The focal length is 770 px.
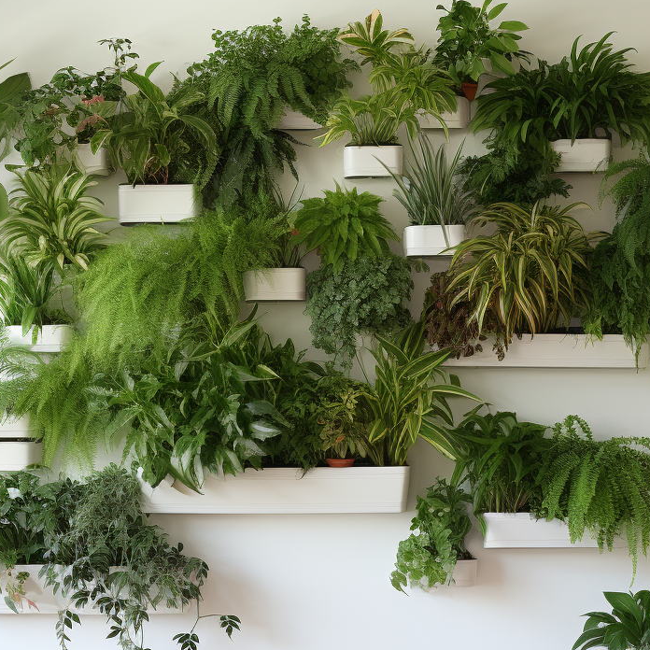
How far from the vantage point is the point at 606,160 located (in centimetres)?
326

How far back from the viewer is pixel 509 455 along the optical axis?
10.1 ft

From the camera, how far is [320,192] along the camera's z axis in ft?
11.0

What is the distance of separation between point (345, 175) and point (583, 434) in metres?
1.51

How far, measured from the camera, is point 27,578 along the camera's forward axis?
303 centimetres

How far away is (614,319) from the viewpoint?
10.3 ft

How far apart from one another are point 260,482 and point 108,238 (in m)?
1.22

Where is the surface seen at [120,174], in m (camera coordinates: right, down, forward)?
(-0.89, -0.65, 3.30)

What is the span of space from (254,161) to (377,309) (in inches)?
32.3

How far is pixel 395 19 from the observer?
3373 mm

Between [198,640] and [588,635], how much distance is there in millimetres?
1577

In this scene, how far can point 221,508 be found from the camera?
3.09m

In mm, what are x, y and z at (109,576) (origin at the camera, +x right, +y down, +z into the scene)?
(-859, 1004, 3015)

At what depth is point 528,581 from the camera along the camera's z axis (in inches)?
129

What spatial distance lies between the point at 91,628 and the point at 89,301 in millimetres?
1382

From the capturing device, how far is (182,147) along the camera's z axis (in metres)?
3.15

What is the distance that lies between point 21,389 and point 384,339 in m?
1.49

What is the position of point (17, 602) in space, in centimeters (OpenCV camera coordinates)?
(-124, 112, 302)
